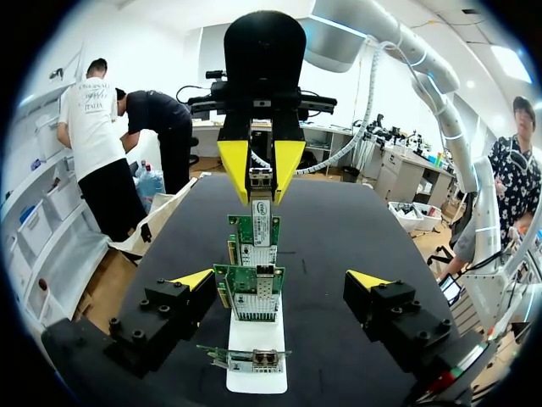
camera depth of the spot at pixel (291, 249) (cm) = 38
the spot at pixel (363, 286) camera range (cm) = 8
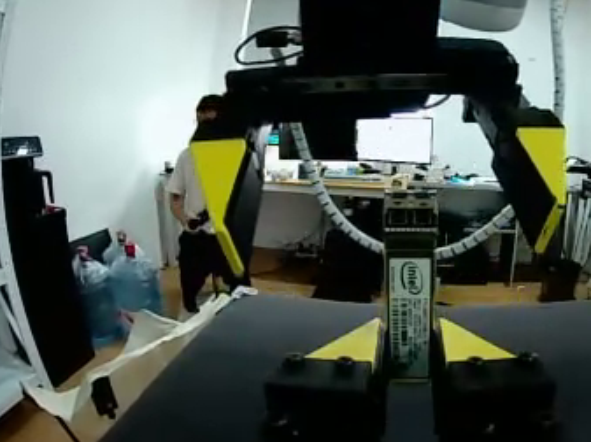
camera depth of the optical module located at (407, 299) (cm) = 10
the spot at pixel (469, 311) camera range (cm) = 52
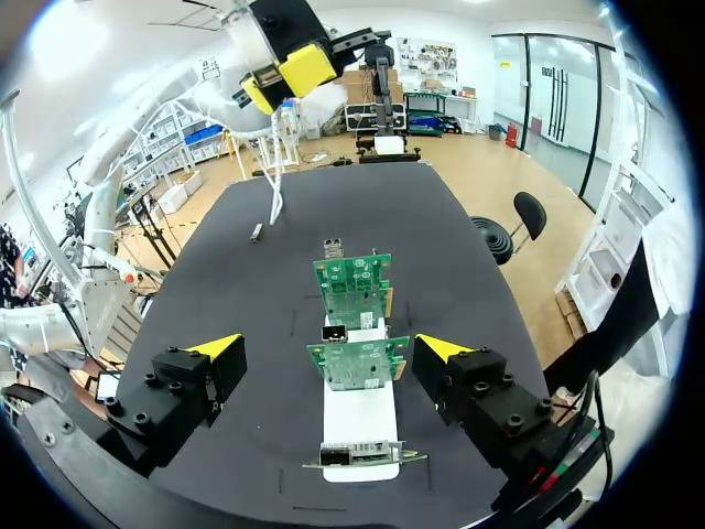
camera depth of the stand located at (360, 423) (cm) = 21
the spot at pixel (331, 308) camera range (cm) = 24
